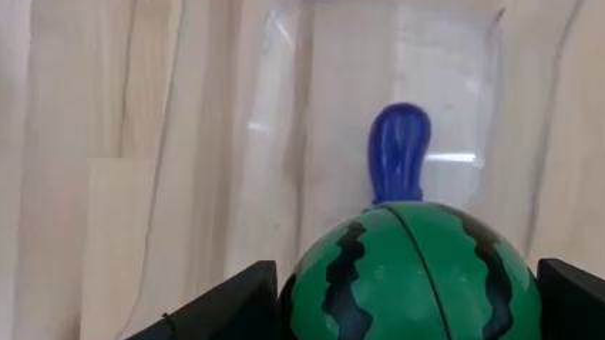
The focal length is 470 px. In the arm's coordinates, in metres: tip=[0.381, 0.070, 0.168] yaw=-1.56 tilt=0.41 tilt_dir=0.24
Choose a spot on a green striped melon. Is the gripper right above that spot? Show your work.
Green striped melon: at (403, 325)
Spot straight below the gripper: (401, 277)
Offset right in the picture ≈ 0.000 m
Offset up in the picture ≈ -0.004 m
Picture right, in the arm's axes = (cos(yaw), sin(yaw)) = (cos(-1.56), sin(-1.56)) = (0.011, -1.000)
Picture up, in the arm's axes = (-sin(yaw), cos(yaw)) = (1.000, 0.011)
Move = offset right × picture right + offset up × picture up = 0.000 × (0.011, -1.000) + (-0.004) × (1.000, 0.011) = (-0.004, 0.000) m
Goal = tip + move = (0.381, 0.070) + (-0.004, 0.000) = (0.377, 0.070) m
Length of the move = √((-0.004)² + 0.000²) = 0.004 m
Lined up (within 0.02 m)? 0.004 < 0.02, so yes
